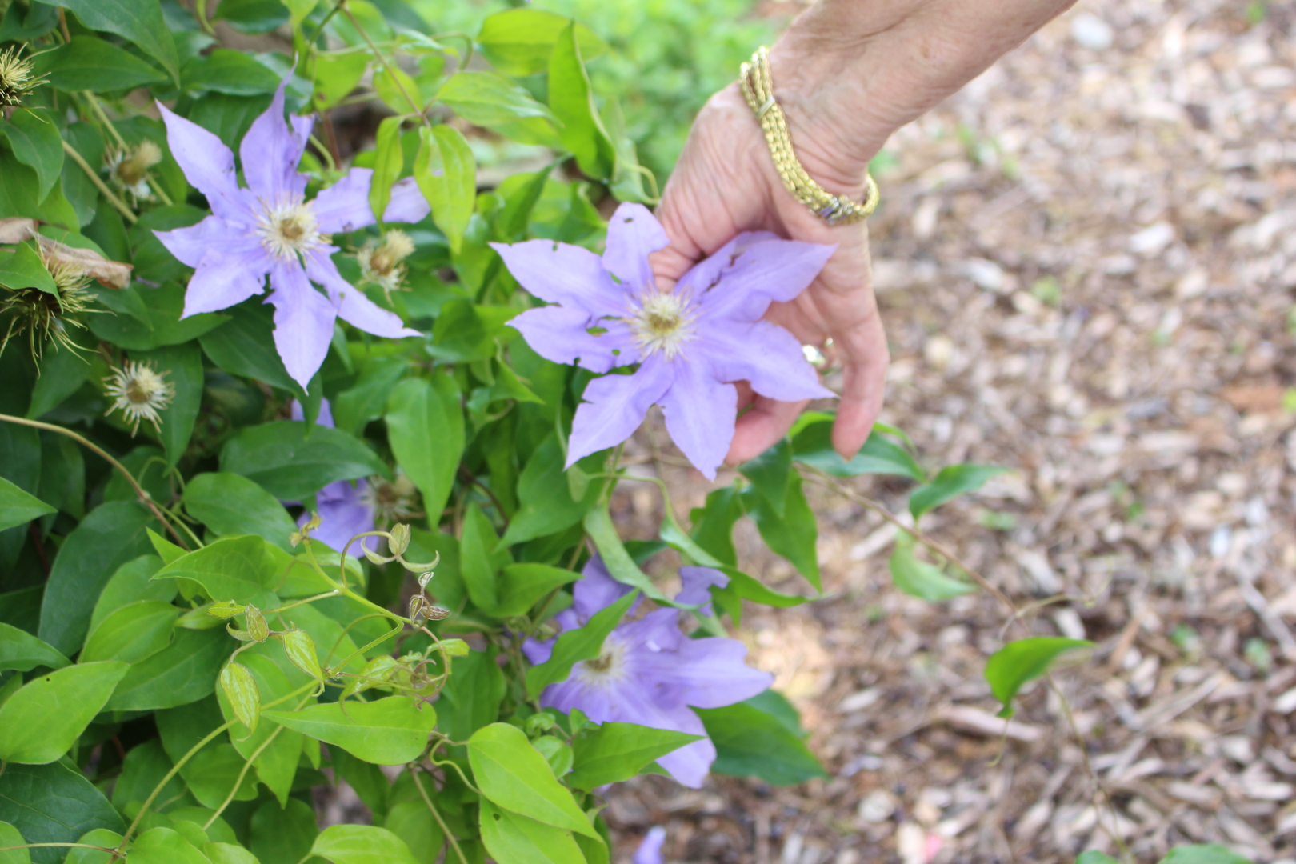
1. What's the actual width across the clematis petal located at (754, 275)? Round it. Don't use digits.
three centimetres
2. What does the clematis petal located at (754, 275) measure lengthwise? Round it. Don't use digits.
six centimetres
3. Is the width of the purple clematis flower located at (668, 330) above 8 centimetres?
yes
